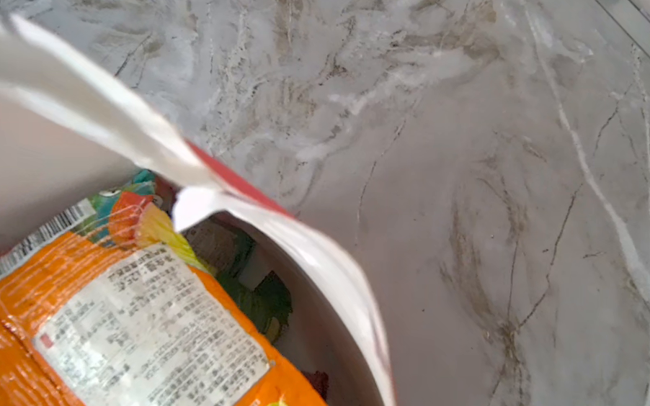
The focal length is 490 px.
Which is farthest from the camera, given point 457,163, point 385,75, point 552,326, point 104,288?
point 385,75

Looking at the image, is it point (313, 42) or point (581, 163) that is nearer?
point (581, 163)

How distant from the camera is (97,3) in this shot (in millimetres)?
397

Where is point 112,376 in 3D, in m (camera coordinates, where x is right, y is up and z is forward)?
(-0.061, -0.048, 0.158)

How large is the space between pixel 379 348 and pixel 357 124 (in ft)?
0.861

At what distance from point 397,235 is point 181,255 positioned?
0.179 meters

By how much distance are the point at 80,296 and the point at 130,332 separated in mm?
19

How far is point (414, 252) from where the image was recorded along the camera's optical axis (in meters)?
0.317

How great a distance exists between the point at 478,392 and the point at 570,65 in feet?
0.731

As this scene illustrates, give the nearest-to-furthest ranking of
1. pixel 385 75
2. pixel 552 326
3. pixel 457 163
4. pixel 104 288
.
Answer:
pixel 104 288, pixel 552 326, pixel 457 163, pixel 385 75

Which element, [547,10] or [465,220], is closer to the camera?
[465,220]

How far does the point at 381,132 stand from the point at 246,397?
0.723 ft

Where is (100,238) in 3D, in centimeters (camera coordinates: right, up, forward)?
(-7.0, -1.0, 17.1)

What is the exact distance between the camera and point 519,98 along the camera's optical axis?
32.7 centimetres

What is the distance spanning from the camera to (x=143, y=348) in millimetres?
160

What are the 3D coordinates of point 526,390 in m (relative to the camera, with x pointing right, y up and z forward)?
(0.125, -0.108, 0.286)

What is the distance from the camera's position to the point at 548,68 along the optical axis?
328mm

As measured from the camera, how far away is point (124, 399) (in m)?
0.156

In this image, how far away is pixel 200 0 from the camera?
15.17 inches

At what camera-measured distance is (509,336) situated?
294mm

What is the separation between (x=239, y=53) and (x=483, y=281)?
0.764ft

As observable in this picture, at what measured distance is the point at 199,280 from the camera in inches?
6.65
